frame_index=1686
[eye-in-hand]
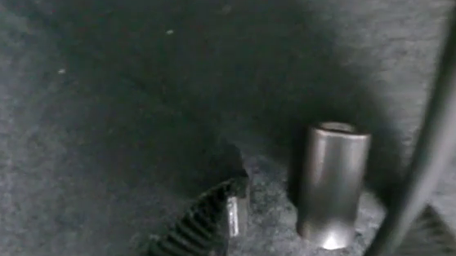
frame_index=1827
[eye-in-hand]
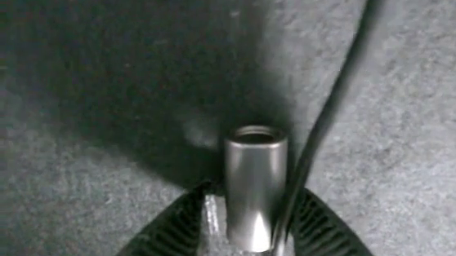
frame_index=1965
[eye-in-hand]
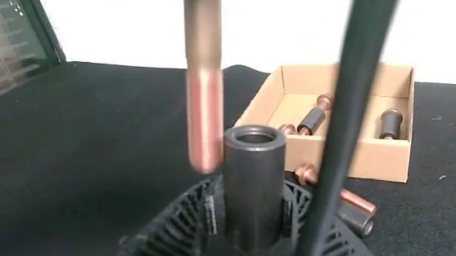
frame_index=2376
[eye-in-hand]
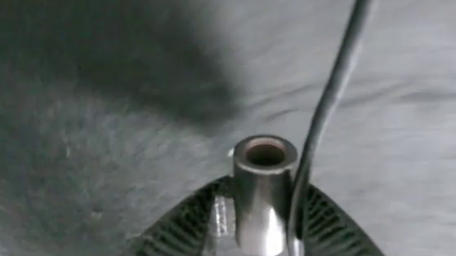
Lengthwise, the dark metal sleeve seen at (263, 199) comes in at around 41 millimeters.
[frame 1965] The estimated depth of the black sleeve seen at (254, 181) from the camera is 107 millimeters.
